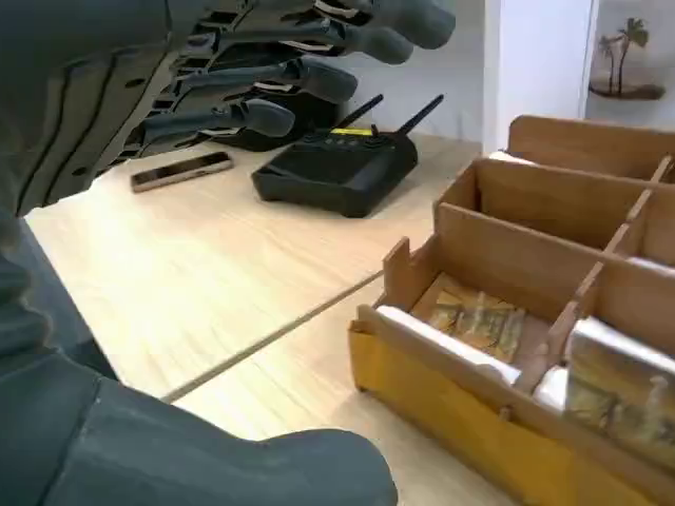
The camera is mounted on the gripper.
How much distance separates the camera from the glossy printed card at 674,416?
136 millimetres.

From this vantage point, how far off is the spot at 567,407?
170 millimetres.

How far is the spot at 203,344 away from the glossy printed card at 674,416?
289 millimetres.

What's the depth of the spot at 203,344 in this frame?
342 millimetres.

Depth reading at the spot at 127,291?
425 millimetres.

